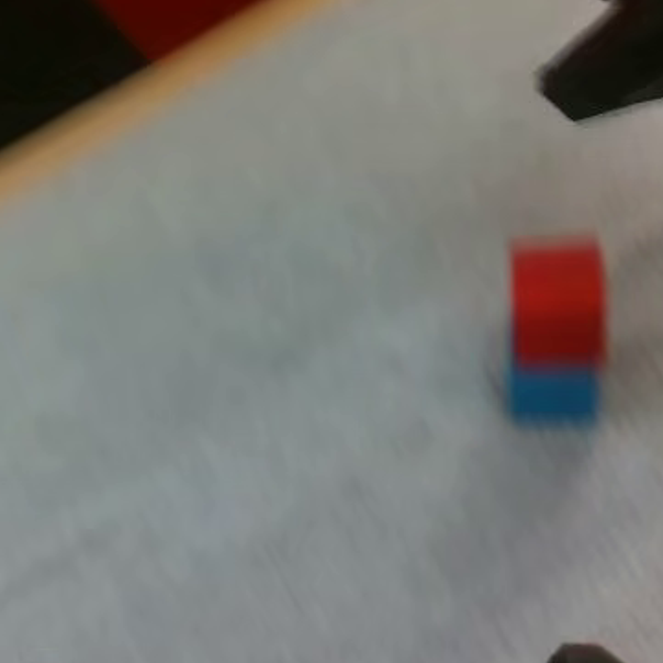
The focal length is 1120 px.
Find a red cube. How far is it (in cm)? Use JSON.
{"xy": [557, 302], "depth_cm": 48.8}
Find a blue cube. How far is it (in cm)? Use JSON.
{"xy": [555, 392], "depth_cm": 51.7}
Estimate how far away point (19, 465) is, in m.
0.589
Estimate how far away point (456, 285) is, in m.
0.600
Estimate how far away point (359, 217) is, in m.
0.647
